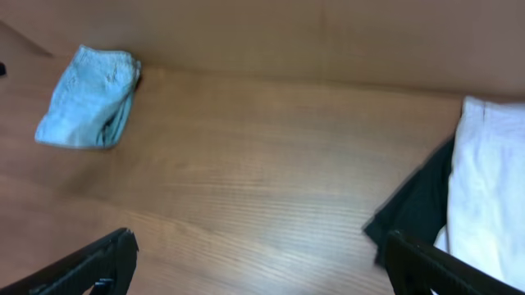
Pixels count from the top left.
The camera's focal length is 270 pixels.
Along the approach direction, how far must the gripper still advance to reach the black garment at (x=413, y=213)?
290 mm.
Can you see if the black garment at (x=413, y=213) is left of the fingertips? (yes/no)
No.
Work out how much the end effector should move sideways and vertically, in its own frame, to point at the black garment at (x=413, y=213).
257 mm right, 218 mm down.
